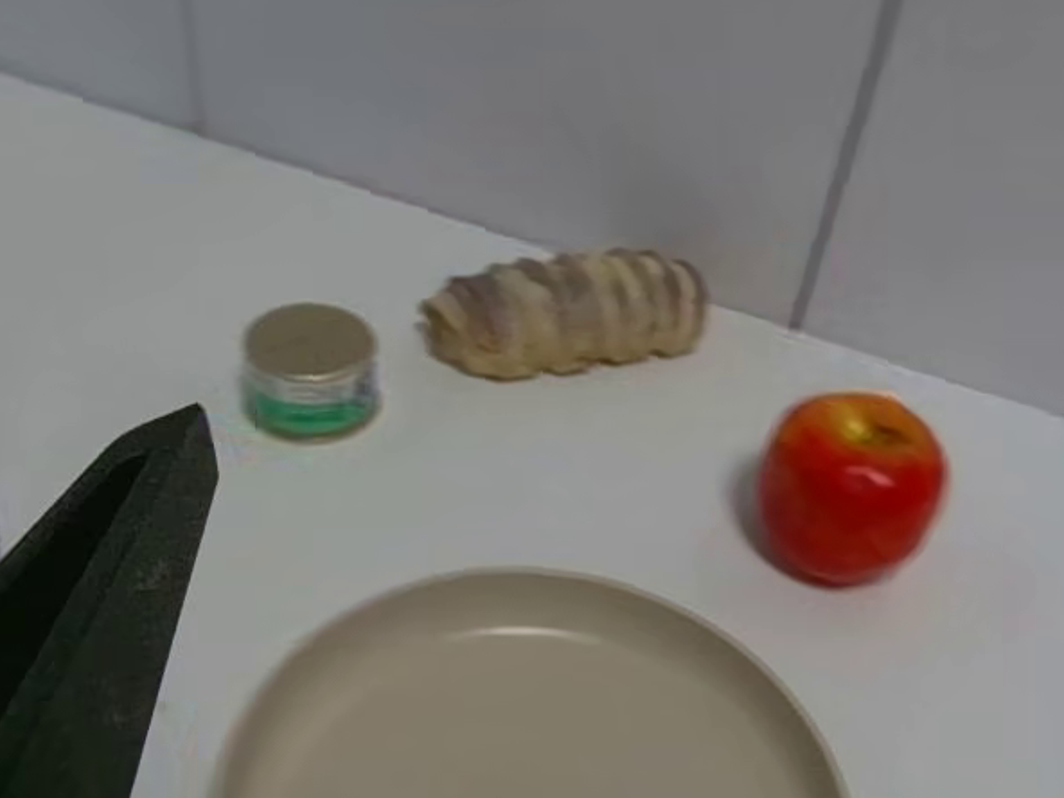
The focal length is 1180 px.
Q: I need to know whether the green-sided tin near <306, 380> is too wide for fingers that open to 2.5 cm. Is it?
A. No
B. Yes
A: B. Yes
Q: Determine whether the green-sided tin near <306, 380> must move left or right to become horizontally centred in the image.
A. left
B. right
A: B. right
